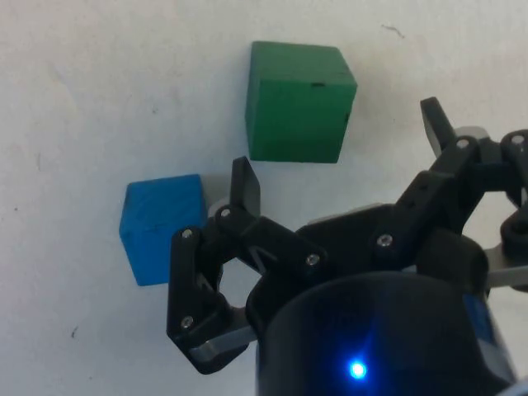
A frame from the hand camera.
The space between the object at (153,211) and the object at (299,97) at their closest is 5.4cm.
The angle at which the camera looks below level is 51 degrees.
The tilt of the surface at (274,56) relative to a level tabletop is 90 degrees.
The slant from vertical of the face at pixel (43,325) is 90 degrees.
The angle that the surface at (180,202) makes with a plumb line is 0 degrees.
